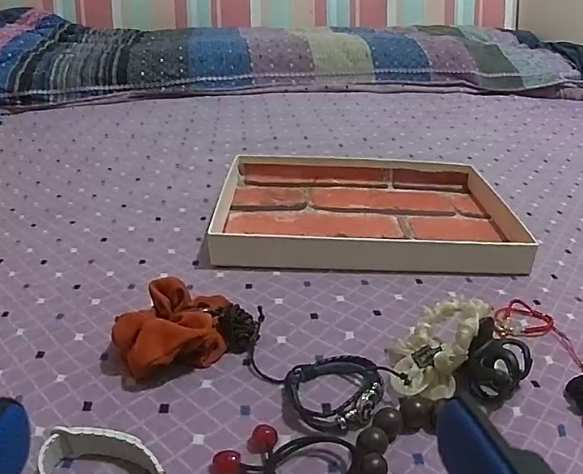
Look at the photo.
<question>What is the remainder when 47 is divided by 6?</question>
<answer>The remainder is 5.</answer>
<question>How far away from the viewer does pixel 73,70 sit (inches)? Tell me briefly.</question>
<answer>Estimated at 47.8 in.</answer>
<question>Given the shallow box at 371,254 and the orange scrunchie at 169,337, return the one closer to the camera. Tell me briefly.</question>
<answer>The orange scrunchie sits closer.</answer>
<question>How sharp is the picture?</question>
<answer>The picture is a little soft and grainy, but the main objects are still easy to make out.</answer>
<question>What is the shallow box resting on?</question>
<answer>A purple patterned bedspread</answer>
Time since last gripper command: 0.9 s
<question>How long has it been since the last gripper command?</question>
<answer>It has been 0.9 seconds since the last gripper command.</answer>
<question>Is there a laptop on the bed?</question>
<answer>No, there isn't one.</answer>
